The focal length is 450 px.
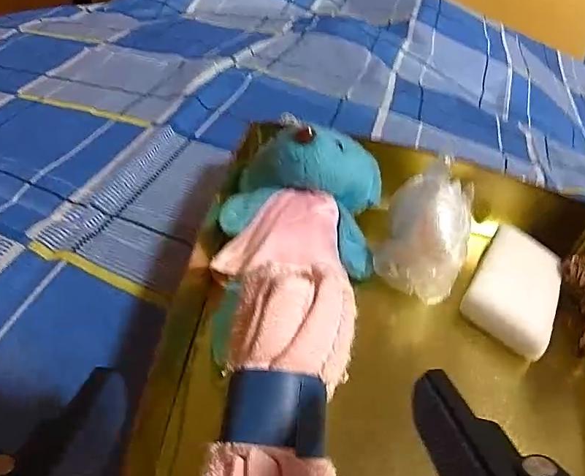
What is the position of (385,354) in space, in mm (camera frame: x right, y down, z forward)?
(47, 58, 217)

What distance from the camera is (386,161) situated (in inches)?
11.38

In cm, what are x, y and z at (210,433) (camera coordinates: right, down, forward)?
(-3.4, 8.3, 17.5)

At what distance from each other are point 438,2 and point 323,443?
0.746 m

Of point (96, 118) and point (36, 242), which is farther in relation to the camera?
point (96, 118)

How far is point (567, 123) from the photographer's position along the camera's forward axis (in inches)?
23.80

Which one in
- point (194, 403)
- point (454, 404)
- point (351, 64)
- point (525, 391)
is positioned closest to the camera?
point (454, 404)

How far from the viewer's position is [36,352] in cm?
18.3

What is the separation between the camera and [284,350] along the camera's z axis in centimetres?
15.2

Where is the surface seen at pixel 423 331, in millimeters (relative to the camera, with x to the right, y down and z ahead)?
(71, 50, 232)

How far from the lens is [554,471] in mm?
66

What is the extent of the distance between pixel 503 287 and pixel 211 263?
0.164 meters

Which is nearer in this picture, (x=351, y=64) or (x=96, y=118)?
(x=96, y=118)

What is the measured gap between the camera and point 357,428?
0.184 meters

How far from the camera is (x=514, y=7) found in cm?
82.8

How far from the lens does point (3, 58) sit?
0.425m

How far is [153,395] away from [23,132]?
0.290m

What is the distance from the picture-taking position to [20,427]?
0.154m

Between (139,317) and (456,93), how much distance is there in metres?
0.513

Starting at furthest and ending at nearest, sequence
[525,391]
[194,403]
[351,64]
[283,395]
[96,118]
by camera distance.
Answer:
[351,64] > [96,118] > [525,391] > [194,403] > [283,395]

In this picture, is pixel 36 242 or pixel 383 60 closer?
pixel 36 242

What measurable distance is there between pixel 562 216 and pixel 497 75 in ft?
1.307

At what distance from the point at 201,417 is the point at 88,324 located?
7.4 centimetres
